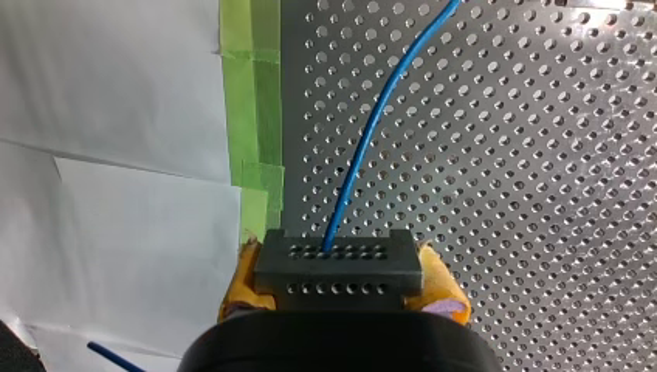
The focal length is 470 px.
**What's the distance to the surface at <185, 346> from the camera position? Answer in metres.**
Somewhere near 0.55m.

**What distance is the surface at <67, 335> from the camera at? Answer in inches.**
Approximately 23in.

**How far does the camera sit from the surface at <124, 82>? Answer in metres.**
Estimated at 0.42m.

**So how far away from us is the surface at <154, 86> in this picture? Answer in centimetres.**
I'd say 42cm.

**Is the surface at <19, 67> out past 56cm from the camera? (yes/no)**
No.

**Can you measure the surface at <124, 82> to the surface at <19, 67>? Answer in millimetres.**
About 105mm, straight-line.

